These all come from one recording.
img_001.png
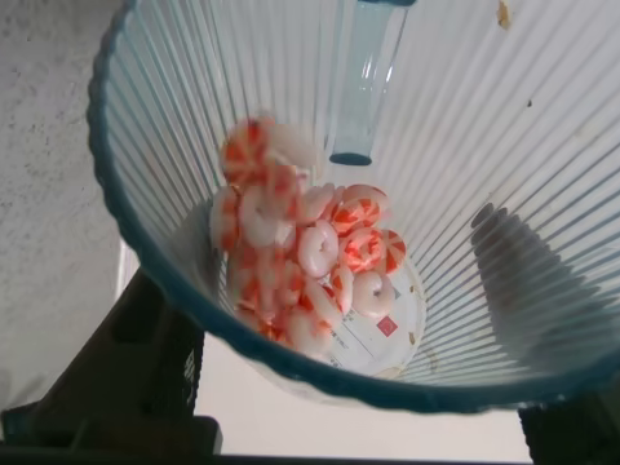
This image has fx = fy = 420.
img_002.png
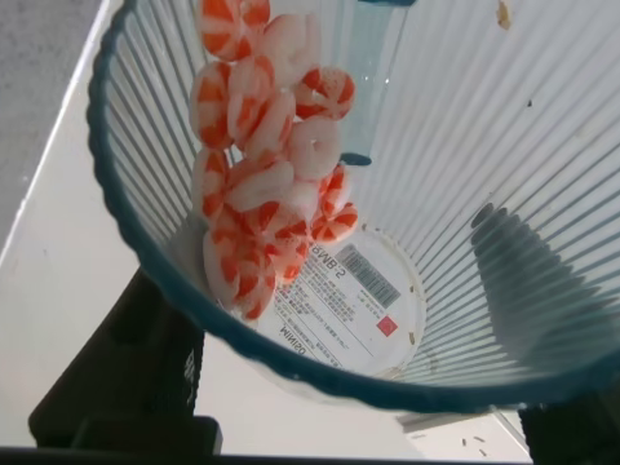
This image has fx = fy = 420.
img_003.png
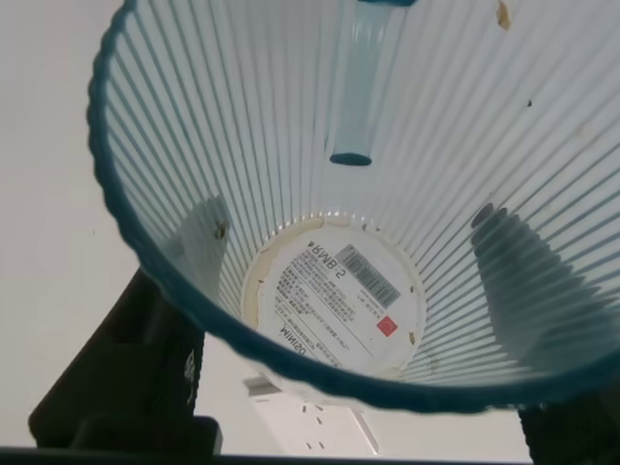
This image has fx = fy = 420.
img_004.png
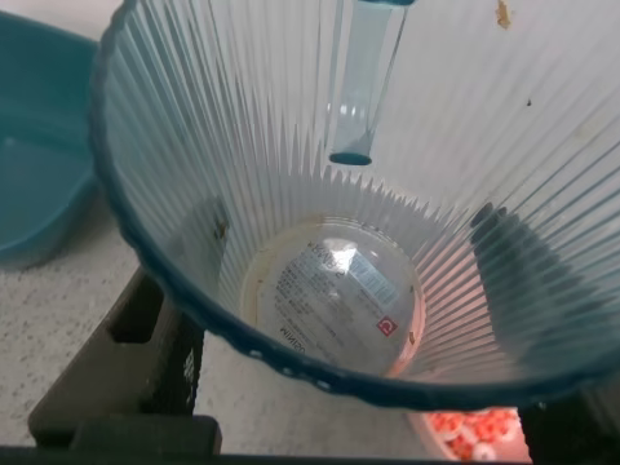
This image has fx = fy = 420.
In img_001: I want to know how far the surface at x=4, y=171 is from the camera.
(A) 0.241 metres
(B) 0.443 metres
(A)

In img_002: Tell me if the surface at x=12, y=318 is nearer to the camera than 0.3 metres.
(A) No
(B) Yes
(A)

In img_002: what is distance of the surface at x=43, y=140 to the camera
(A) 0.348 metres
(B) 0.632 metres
(A)

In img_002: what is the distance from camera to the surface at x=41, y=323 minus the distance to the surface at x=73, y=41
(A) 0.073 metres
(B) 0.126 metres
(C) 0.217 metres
(C)

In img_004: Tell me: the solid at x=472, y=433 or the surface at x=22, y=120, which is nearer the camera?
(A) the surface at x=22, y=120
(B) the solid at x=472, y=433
(B)

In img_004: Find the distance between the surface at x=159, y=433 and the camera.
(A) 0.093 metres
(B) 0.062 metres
(B)

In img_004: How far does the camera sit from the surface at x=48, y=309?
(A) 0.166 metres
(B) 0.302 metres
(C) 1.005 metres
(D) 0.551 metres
(B)

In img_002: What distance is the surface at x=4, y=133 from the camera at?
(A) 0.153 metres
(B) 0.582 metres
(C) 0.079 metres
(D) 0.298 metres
(D)

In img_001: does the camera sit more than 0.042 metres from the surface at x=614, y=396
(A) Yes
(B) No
(A)

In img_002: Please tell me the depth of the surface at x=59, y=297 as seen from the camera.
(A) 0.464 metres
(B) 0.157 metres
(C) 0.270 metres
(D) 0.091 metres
(A)

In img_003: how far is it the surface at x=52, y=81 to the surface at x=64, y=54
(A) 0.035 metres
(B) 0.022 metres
(B)

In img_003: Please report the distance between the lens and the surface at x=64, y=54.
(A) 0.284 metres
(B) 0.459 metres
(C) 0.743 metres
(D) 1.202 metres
(A)

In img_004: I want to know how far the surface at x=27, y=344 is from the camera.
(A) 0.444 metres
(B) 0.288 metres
(B)

